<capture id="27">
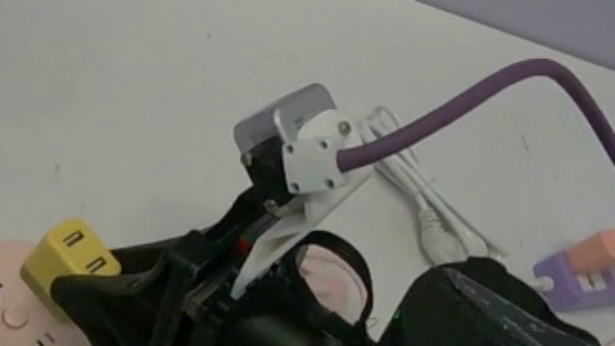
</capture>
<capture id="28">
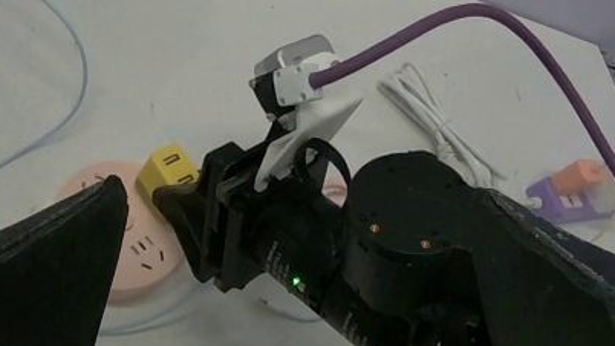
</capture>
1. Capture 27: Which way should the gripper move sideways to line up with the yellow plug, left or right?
Left.
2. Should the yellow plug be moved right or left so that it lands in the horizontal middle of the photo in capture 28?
Right.
